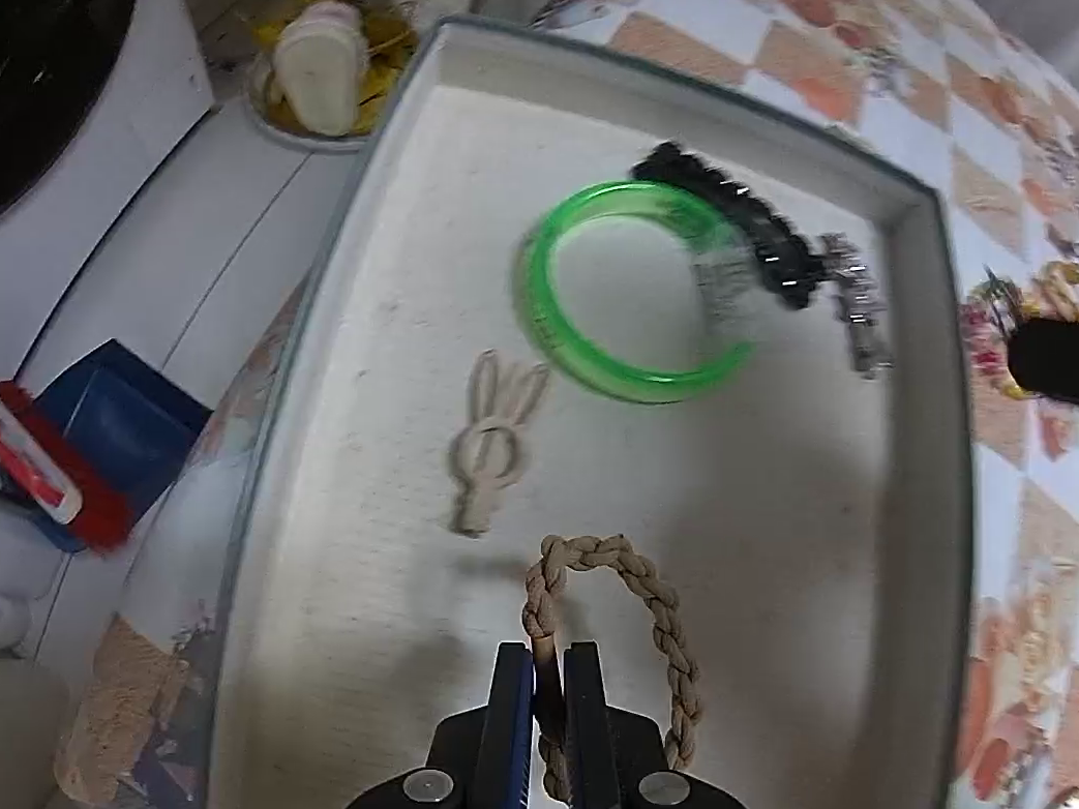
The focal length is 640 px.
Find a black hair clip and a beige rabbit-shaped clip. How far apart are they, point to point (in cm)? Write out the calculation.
Black hair clip: pixel (751, 237), depth ≈ 20.6 cm
Beige rabbit-shaped clip: pixel (492, 454), depth ≈ 17.9 cm
Gap across the image ≈ 11.9 cm
Depth gap = 20.6 − 17.9 = 2.7 cm
Distance = √(gap across the image² + depth gap²) = √(11.9² + 2.7²) = 12.2 cm
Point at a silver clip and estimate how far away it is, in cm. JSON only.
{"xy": [860, 309], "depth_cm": 21.6}
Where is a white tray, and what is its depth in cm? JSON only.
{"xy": [937, 371], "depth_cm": 20.0}
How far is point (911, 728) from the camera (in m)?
0.176
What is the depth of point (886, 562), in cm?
20.0
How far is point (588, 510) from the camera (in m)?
0.182
